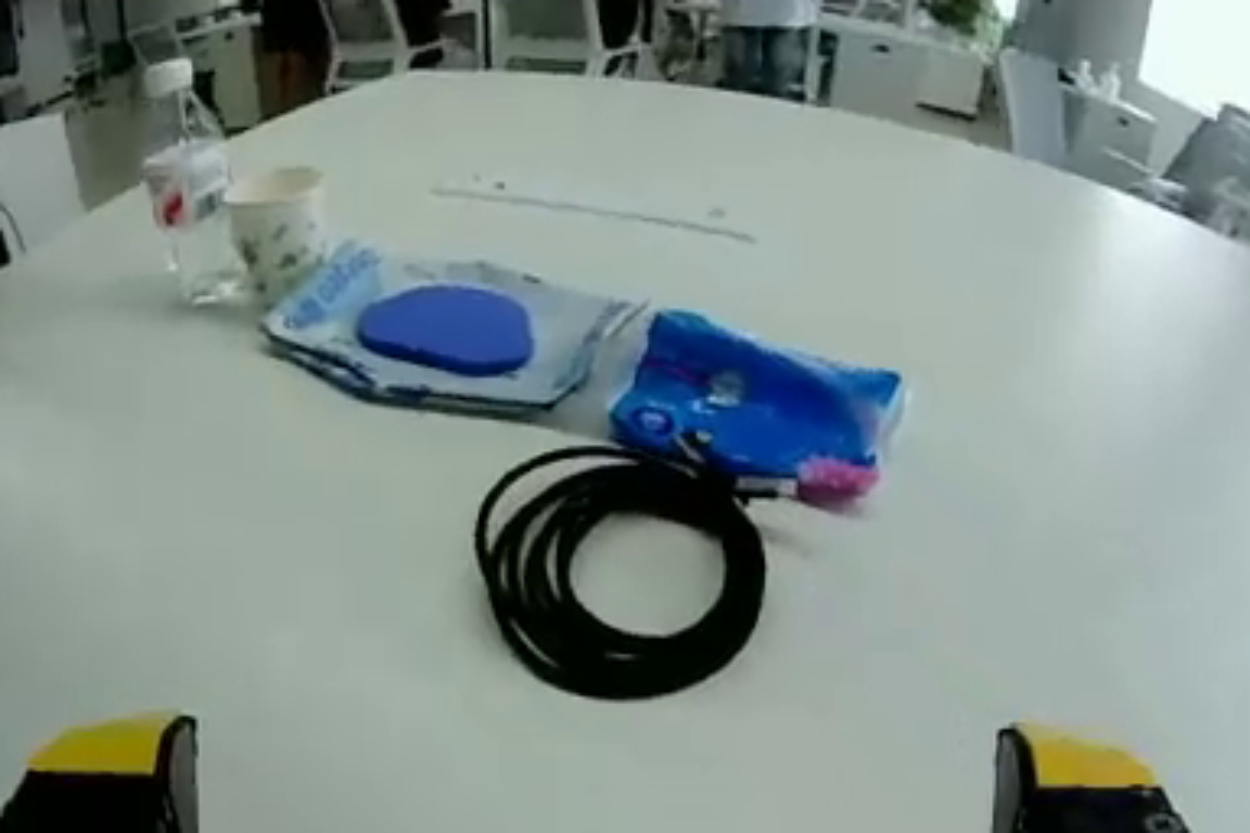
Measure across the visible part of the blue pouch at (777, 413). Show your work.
Physical size ≈ 12.8 cm
Opposite edges: (635, 372), (885, 445)
Size in the image = √((885 − 635)² + (445 − 372)²) = 260 px
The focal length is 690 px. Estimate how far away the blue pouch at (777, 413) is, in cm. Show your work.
Depth = focal length × physical size / size in the image = 690 × 12.8 / 260 = 34.0 cm
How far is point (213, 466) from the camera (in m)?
0.31
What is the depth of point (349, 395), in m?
0.36
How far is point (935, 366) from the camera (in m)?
0.39
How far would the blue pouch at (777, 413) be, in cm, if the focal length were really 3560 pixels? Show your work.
Depth = focal length × physical size / size in the image = 3560 × 12.8 / 260 = 175.3 cm
